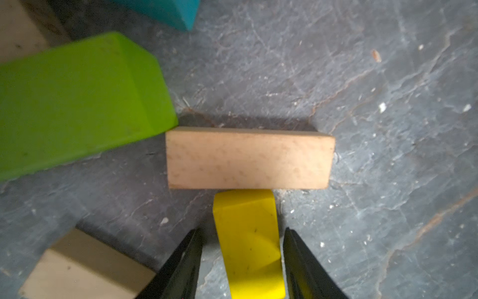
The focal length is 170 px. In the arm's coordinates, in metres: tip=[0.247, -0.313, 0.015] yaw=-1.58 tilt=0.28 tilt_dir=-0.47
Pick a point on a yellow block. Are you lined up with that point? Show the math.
Yellow block: at (248, 246)
Going straight down, the gripper lands at: (241, 239)
Gap right in the image ≈ 0.001 m
Gap up in the image ≈ 0.009 m (as if seen from straight overhead; perspective puts the point's pixel below the landing spot)
Image right, in the arm's axes = (cos(yaw), sin(yaw)) = (cos(-1.58), sin(-1.58)) = (-0.009, -1.000)
Image up, in the arm's axes = (-sin(yaw), cos(yaw)) = (1.000, -0.009)
Move = gap right × image right + gap up × image up = 0.001 × (-0.009, -1.000) + 0.009 × (1.000, -0.009) = (0.009, -0.001) m
New position = tip + move = (0.247, -0.313) + (0.009, -0.001) = (0.256, -0.314) m
Length of the move = √(0.009² + (-0.001)²) = 0.009 m
Lined up (within 0.02 m)? 0.009 < 0.02, so yes
